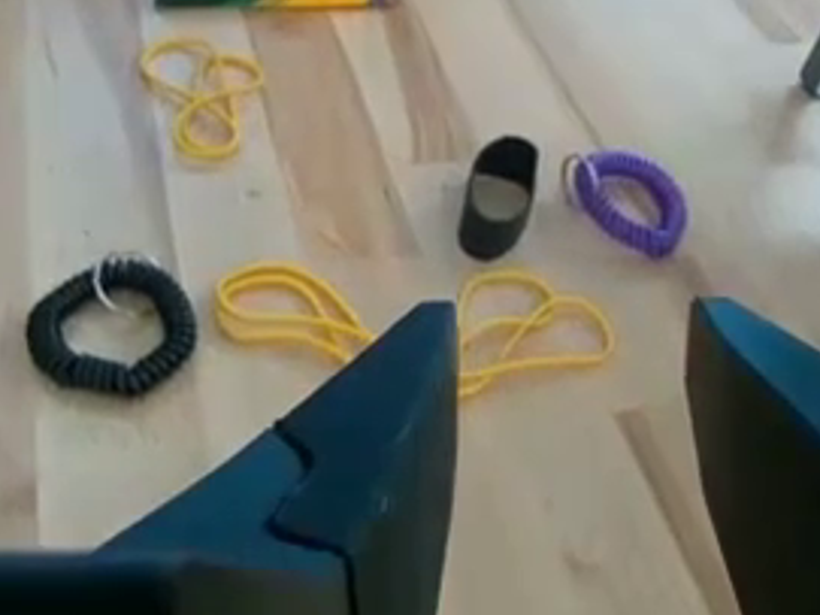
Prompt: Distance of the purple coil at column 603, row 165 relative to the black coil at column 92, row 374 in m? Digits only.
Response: 0.215

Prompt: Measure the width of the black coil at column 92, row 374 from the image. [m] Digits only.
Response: 0.047

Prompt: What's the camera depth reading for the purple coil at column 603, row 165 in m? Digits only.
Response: 0.416

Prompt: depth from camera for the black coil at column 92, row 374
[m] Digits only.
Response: 0.293

